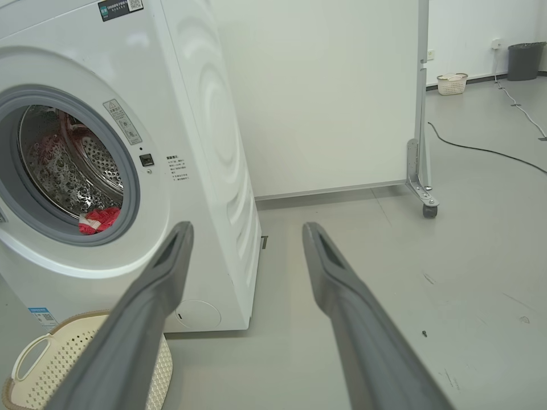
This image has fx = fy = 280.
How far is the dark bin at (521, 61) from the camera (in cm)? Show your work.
Actual span ≈ 25.1 cm
Opposite edges: (508, 61), (540, 61)
Apparent span = 540 − 508 = 32 px
Distance = focal length × actual span / apparent span = 280 × 25.1 / 32 = 219.6 cm
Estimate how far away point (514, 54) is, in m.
2.108
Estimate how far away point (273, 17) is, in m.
0.846
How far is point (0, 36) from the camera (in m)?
0.418
